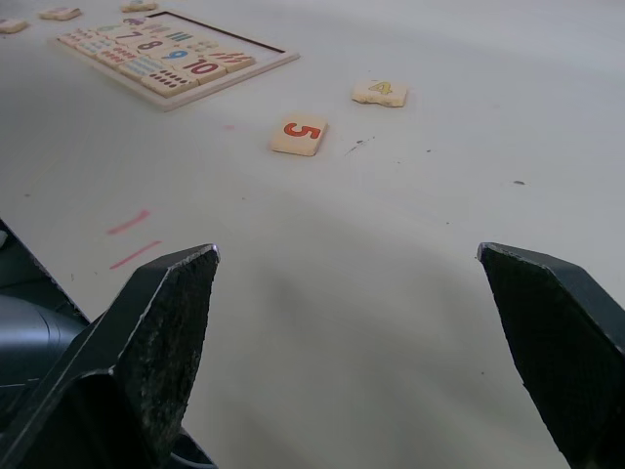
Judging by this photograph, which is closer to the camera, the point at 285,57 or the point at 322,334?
the point at 322,334

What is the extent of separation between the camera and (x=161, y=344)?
0.067 metres

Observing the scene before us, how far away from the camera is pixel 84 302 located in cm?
14.9

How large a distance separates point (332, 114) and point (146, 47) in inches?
7.59

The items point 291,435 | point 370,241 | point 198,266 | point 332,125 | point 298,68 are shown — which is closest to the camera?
point 198,266

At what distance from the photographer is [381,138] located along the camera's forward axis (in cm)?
22.9

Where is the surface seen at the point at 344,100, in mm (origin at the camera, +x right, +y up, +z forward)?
(25, 88, 263)

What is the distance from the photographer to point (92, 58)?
1.042 feet

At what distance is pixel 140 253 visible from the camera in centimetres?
16.5

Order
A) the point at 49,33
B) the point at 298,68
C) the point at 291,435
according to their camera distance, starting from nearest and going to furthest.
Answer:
the point at 291,435
the point at 298,68
the point at 49,33

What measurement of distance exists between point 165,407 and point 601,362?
2.93 inches

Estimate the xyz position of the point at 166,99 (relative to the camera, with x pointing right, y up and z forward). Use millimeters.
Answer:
(-98, 88, 262)

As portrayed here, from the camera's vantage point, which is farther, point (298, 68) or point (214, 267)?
point (298, 68)

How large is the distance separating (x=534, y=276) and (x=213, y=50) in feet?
1.041

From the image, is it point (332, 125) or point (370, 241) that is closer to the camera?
point (370, 241)

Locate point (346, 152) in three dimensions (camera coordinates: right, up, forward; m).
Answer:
(0.022, 0.042, 0.217)

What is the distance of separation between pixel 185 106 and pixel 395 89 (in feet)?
0.484

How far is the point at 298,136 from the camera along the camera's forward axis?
226 mm

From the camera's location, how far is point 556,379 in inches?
2.78

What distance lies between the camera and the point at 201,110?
0.254 metres

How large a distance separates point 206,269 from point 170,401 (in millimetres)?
33

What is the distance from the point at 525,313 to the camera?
0.266 feet

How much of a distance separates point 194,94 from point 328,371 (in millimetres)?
218
